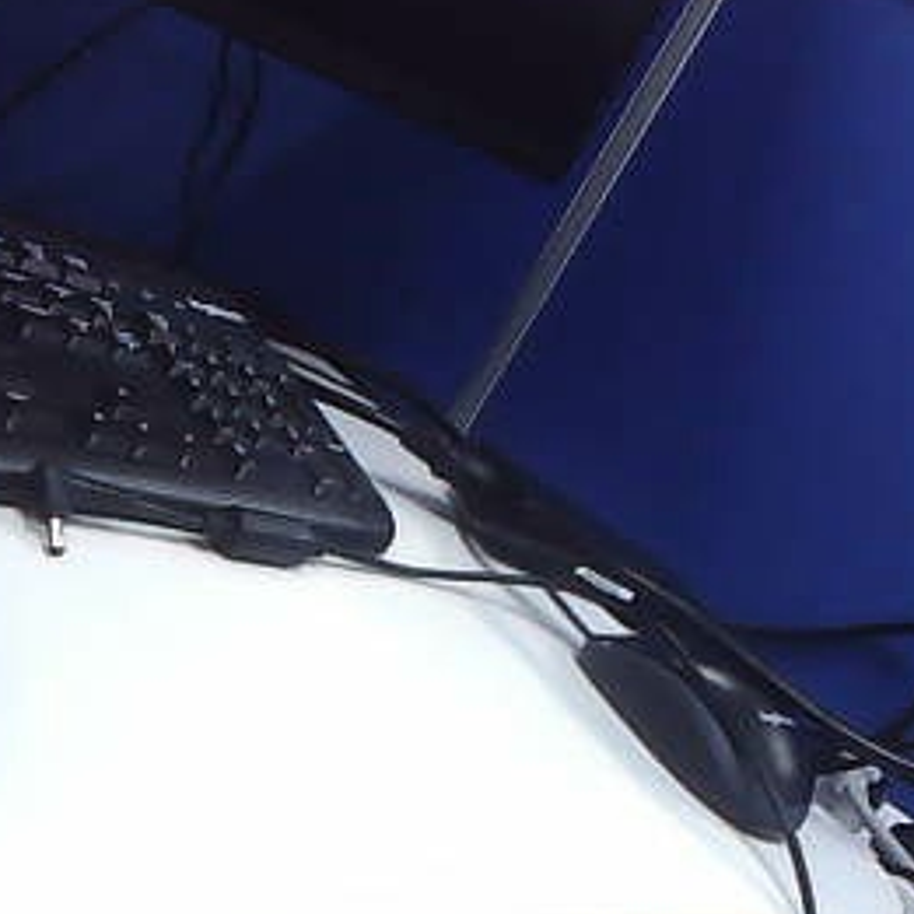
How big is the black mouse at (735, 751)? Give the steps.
Physical size ~ 10.2 cm
Edges: (608, 638), (807, 815)
Size in pixels = sqrt((807 - 608)**2 + (815 - 638)**2) = 266 px
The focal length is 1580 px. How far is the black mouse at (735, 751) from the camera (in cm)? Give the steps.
Depth = focal length * physical size / size in pixels = 1580 * 10.2 / 266 = 60.6 cm
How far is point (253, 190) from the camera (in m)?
0.811
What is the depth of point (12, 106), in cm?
70.7
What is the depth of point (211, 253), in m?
0.820
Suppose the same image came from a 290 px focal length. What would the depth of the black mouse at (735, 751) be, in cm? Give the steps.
Depth = focal length * physical size / size in pixels = 290 * 10.2 / 266 = 11.1 cm
